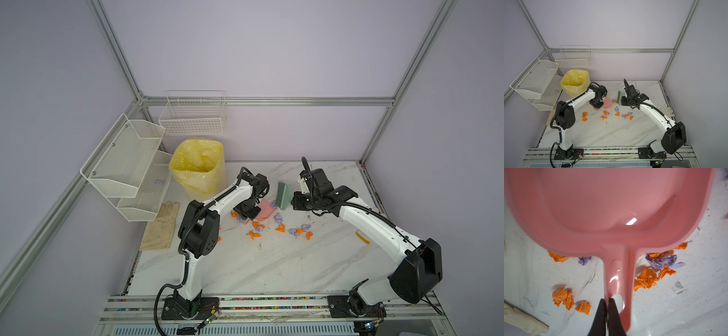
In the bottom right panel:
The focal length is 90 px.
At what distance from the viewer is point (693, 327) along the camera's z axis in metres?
0.23

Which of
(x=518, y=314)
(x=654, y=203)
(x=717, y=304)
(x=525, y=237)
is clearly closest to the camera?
(x=654, y=203)

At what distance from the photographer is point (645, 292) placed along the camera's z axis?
18.4cm

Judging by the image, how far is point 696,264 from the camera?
0.15 meters

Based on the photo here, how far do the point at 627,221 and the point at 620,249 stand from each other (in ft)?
0.13

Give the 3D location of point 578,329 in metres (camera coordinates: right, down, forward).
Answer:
(-0.119, 0.227, 0.290)

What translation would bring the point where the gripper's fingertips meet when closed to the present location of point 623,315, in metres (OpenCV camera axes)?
(0.016, 0.010, 0.003)

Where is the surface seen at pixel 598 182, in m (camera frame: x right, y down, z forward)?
(-0.017, -0.063, 0.090)

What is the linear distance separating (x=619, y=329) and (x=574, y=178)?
4.87 inches

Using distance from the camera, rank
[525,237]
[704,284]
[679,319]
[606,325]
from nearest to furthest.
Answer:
[606,325] < [525,237] < [704,284] < [679,319]

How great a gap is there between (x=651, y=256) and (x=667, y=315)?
0.16 m

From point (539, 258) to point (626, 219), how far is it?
0.17 m

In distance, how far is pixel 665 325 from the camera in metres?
0.23

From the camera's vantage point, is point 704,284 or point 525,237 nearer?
point 525,237

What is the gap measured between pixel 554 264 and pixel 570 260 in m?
0.04

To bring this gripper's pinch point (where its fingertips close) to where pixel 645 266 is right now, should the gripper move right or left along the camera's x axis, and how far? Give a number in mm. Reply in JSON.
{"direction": "right", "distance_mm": 55}

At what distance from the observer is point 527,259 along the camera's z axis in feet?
0.53

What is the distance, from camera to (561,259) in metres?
0.14

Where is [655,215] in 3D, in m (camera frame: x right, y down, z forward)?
(0.041, -0.036, 0.105)

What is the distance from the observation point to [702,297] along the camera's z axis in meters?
0.18

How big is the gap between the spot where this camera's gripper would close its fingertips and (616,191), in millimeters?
107

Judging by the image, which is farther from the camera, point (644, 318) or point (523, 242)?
point (644, 318)

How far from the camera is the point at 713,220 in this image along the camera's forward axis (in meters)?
0.12

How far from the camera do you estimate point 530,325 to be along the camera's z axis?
0.956 ft

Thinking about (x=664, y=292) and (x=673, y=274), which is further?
(x=664, y=292)

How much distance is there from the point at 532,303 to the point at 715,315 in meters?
0.42

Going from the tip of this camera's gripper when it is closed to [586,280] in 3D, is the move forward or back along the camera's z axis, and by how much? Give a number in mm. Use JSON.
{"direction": "forward", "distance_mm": 85}
